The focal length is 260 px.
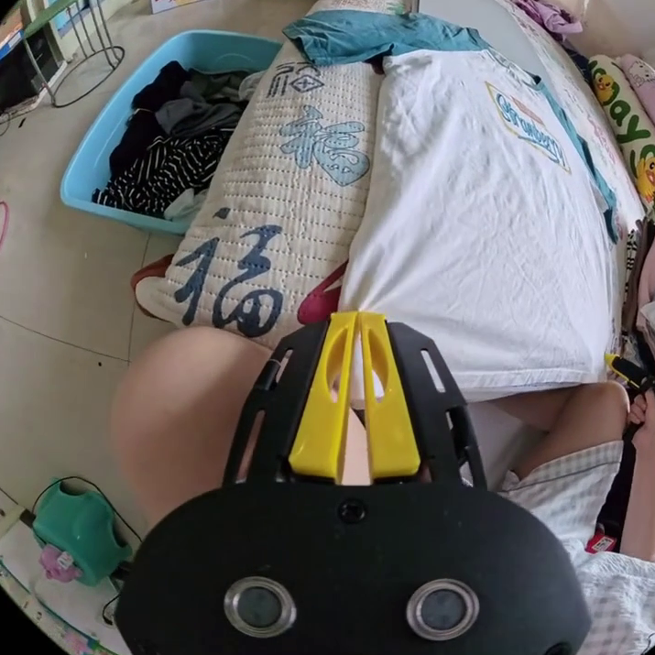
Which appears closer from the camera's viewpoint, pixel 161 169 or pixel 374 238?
pixel 374 238

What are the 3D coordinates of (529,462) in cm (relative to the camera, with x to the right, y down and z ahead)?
(37.4, 26.9, 35.7)

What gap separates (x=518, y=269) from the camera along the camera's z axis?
0.744 ft

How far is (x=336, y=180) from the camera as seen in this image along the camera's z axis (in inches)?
7.77

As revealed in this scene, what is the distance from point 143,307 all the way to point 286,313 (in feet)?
0.599

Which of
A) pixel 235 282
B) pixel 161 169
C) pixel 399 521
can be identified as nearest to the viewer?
pixel 399 521

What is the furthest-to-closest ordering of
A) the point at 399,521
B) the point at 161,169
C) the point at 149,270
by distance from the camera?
the point at 161,169
the point at 149,270
the point at 399,521

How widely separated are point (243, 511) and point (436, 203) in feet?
0.819

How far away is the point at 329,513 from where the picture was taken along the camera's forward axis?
4.8 centimetres

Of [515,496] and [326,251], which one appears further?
[515,496]

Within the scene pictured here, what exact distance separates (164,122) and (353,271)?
1.940 ft

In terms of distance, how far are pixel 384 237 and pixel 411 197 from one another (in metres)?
0.049

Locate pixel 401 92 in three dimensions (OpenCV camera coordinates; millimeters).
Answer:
(73, -253, 197)

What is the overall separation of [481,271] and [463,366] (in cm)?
9.5

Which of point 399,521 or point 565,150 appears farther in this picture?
point 565,150

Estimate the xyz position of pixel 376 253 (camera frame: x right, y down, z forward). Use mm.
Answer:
(38, -58, 194)

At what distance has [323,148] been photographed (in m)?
0.194

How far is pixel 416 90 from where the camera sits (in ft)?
0.658

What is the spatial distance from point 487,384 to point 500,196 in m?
0.213

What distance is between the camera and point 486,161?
22.2 cm

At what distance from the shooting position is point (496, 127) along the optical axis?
23.1 cm

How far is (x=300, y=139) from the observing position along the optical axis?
19.2 cm

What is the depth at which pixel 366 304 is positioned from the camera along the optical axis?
192mm
